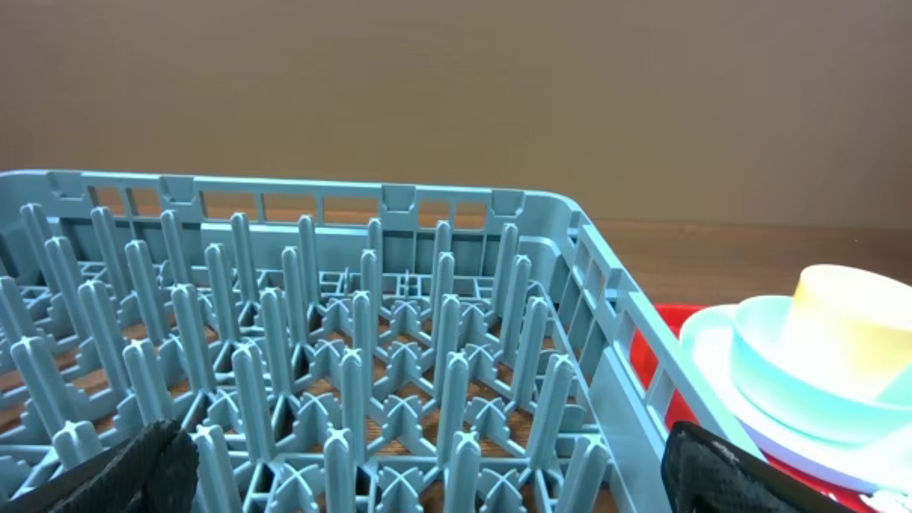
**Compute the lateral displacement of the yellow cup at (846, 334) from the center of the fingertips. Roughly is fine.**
right by 26 cm

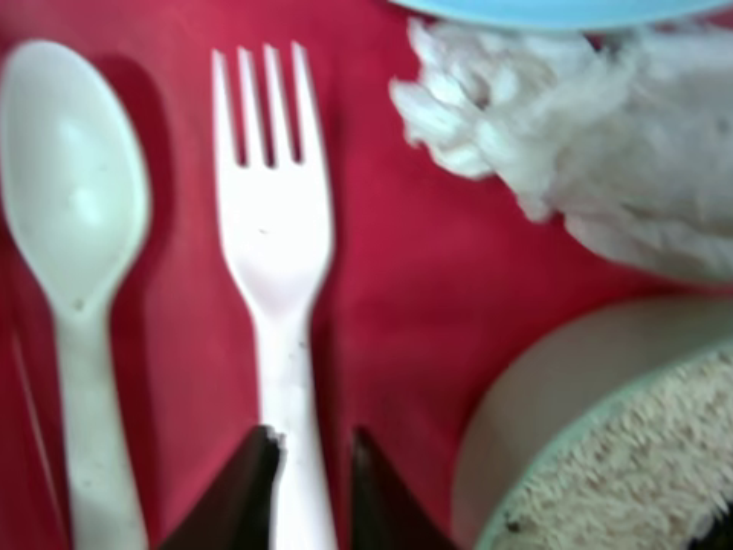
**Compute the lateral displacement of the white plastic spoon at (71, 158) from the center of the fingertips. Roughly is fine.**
left by 5 cm

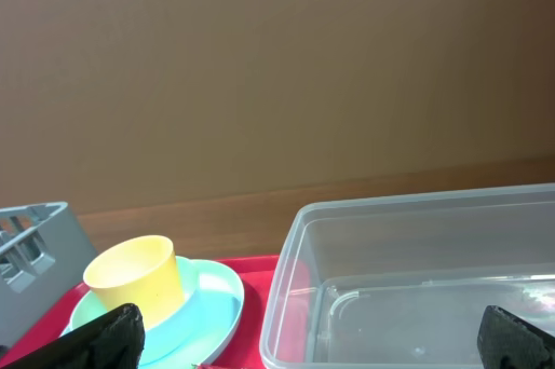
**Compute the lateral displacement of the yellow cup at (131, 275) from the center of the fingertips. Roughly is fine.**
left by 16 cm

